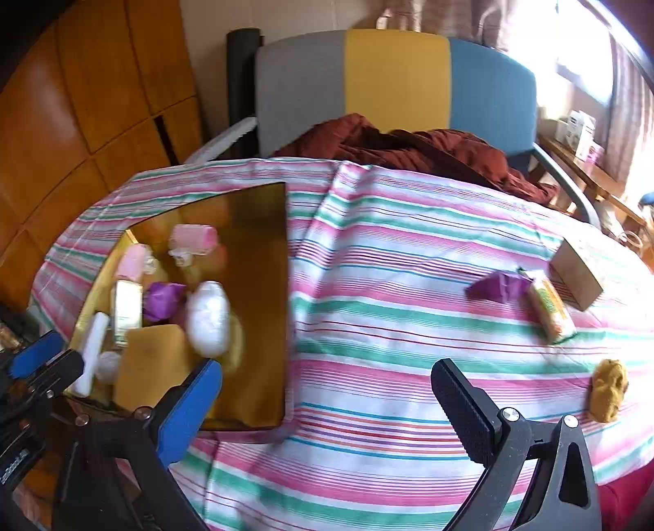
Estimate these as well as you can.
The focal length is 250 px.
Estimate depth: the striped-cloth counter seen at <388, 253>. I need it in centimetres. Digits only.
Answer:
27.8
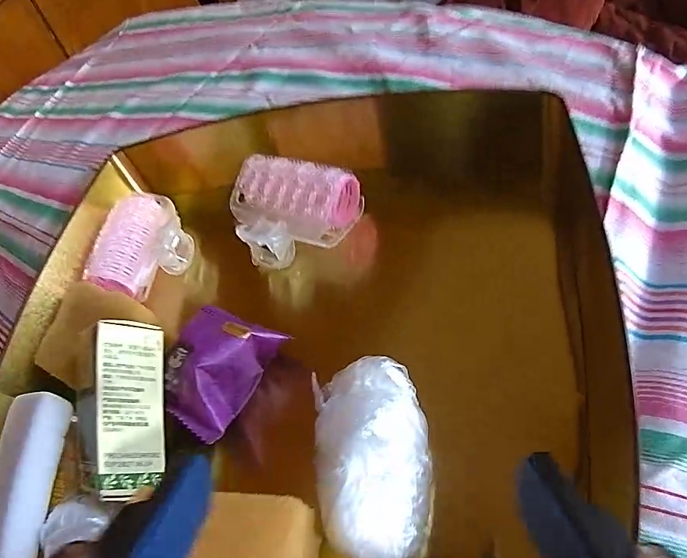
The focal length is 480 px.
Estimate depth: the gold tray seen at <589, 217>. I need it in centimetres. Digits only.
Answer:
16.8
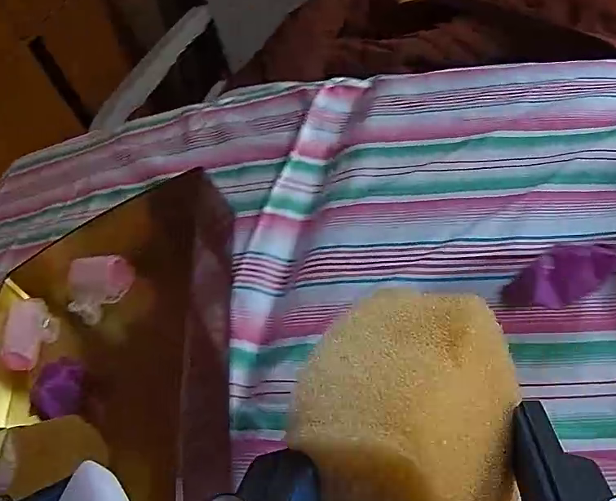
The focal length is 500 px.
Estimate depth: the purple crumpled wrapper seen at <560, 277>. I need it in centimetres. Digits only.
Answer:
23.5
